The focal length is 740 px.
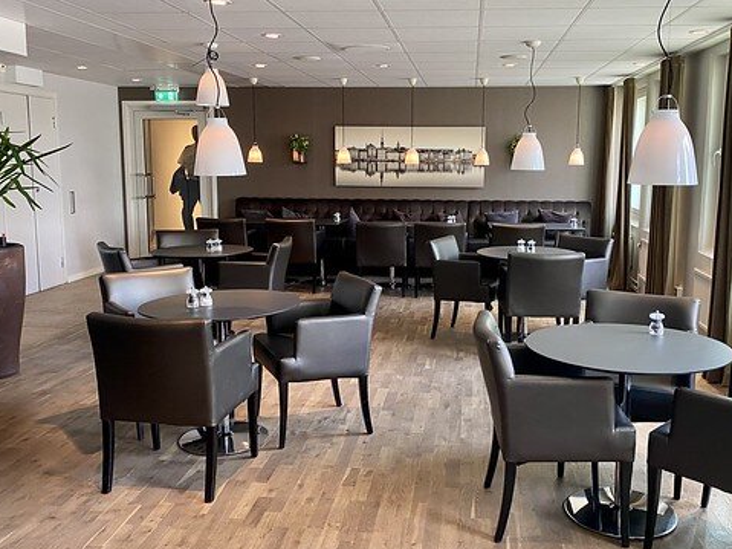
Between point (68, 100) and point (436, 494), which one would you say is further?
point (68, 100)

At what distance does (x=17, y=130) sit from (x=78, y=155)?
1392mm

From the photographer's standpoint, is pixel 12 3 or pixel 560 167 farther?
pixel 560 167

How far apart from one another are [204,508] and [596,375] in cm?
197

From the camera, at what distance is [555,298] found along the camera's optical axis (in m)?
5.53

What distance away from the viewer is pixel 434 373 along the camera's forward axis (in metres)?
5.36

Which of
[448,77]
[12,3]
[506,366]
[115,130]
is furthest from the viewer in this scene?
[115,130]

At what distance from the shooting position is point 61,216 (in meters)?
9.12

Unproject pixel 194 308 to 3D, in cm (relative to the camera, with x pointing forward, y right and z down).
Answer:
(392, -89, 18)

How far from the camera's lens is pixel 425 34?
571cm

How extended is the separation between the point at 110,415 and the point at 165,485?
18.4 inches

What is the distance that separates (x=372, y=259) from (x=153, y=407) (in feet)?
16.3

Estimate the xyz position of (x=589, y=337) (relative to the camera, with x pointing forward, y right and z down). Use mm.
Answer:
(3340, 1022, 287)

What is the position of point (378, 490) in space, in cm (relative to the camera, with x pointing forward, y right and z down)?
(349, 6, 101)

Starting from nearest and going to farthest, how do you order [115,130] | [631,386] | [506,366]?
1. [506,366]
2. [631,386]
3. [115,130]

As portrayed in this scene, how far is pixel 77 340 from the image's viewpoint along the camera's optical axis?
6.41 meters

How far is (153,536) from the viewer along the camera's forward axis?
310 cm

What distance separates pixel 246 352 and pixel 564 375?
60.2 inches

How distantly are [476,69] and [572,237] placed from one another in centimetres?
236

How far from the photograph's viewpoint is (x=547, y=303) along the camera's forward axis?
5.55m

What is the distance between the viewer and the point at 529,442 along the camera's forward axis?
2871 millimetres

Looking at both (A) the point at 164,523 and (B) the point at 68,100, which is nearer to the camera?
(A) the point at 164,523

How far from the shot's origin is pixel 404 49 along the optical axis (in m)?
6.57
